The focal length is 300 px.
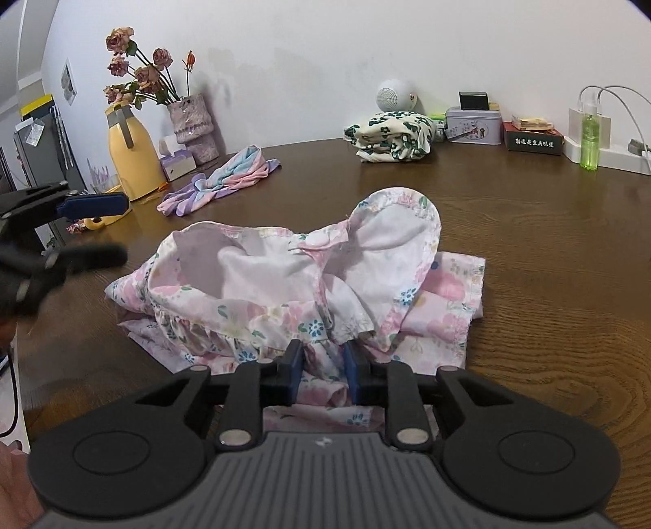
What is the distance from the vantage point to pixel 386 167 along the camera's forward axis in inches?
17.16

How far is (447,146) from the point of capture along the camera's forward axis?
0.477 metres

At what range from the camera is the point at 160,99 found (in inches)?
30.42

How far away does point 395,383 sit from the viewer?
0.080m

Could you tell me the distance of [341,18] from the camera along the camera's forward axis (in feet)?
1.640

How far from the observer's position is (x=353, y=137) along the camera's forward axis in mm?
450

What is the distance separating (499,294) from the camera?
185 millimetres

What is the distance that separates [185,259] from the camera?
0.168m

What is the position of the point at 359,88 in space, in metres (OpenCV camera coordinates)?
(0.078, -0.429, 0.601)

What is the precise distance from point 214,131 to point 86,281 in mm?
741

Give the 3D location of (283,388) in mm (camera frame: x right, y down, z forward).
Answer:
(-13, 35, 89)

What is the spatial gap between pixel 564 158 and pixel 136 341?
0.627 meters

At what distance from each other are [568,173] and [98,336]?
2.065 ft

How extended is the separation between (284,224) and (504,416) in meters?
0.317

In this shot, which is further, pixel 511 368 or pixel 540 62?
pixel 540 62

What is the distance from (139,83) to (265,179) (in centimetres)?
62.4

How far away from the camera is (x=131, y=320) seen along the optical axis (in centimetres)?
20.8

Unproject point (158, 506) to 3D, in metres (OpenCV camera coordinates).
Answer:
(-0.027, 0.038, 0.033)

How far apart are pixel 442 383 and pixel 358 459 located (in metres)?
0.041

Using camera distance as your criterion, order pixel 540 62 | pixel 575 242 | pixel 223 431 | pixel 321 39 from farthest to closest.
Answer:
pixel 321 39
pixel 540 62
pixel 575 242
pixel 223 431

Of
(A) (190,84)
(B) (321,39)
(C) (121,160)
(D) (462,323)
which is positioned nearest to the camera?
(D) (462,323)

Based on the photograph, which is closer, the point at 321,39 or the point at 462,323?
the point at 462,323

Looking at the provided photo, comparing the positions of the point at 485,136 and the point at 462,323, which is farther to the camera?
the point at 485,136
